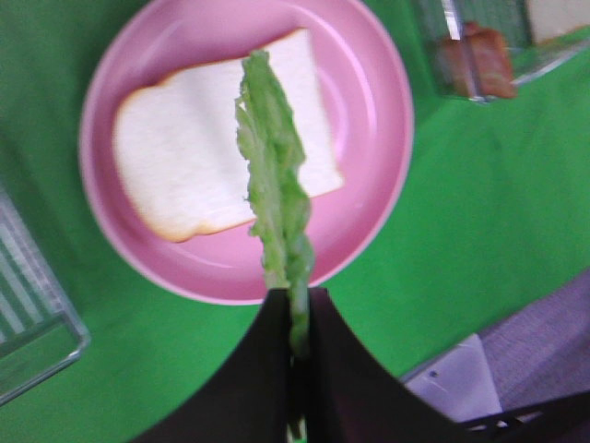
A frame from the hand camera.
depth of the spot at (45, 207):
0.27 m
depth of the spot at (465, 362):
0.66 m
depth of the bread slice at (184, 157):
0.27 m
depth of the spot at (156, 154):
0.26 m
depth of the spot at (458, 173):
0.37 m
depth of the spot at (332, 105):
0.32 m
